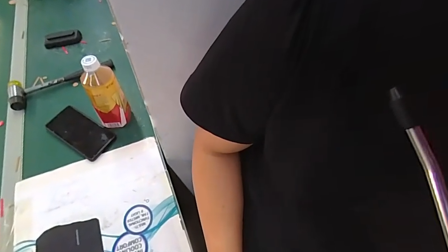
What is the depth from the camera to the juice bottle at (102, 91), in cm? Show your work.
Edge pixels: (86, 55), (122, 127)
Actual size across the line of sight ≈ 17.3 cm
Size in the image = √((122 - 86)² + (127 - 55)²) = 80 px
Focal length ≈ 270 px
Depth = focal length × actual size / size in the image = 270 × 17.3 / 80 = 58.4 cm
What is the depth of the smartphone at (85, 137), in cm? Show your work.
Edge pixels: (57, 114), (105, 149)
Actual size across the line of sight ≈ 13.9 cm
Size in the image = √((105 - 57)² + (149 - 114)²) = 59 px
Depth = focal length × actual size / size in the image = 270 × 13.9 / 59 = 63.6 cm
